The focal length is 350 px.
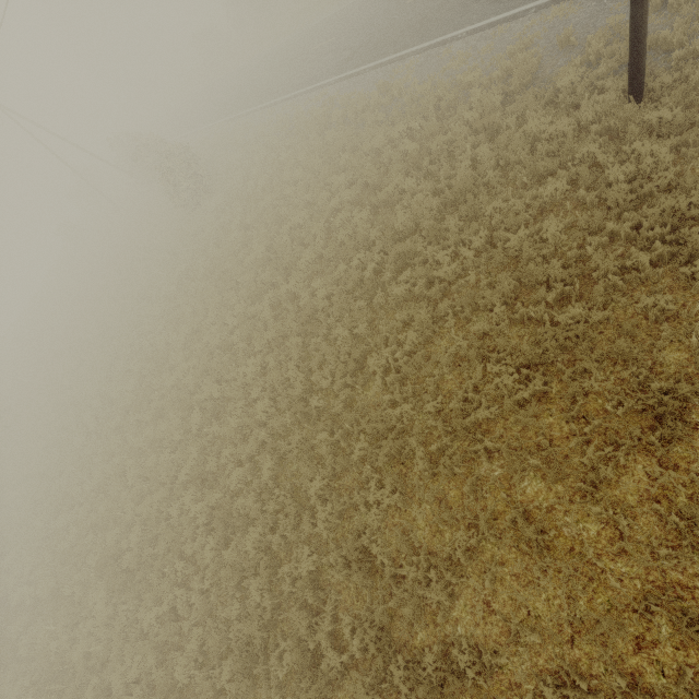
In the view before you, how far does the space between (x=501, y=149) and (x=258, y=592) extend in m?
12.5

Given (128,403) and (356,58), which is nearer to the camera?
(128,403)

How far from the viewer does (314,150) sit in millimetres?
15609

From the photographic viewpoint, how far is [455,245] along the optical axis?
9203 mm

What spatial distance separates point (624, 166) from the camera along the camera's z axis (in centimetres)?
704

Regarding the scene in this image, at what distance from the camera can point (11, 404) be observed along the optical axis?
85.4 ft

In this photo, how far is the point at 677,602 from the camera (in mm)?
4648

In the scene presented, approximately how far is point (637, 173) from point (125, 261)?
28.4 meters

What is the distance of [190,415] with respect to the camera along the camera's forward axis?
12398 millimetres

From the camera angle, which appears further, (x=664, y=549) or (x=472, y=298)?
(x=472, y=298)

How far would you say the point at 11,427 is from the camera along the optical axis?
23.5 metres

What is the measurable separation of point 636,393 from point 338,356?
21.4ft

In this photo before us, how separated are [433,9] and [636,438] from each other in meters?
18.2

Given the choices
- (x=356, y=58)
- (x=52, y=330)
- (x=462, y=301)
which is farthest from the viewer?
(x=52, y=330)

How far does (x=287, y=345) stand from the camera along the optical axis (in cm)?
1041

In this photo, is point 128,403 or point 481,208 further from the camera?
point 128,403

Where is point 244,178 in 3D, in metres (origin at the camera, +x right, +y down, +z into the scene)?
(-5.84, -9.47, 19.36)

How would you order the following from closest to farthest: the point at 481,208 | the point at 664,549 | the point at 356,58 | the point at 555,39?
the point at 664,549, the point at 481,208, the point at 555,39, the point at 356,58

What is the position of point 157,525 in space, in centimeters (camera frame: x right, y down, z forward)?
(-593, 546, 1081)

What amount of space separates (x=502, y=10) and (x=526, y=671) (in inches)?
706

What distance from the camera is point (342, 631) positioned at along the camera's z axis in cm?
684
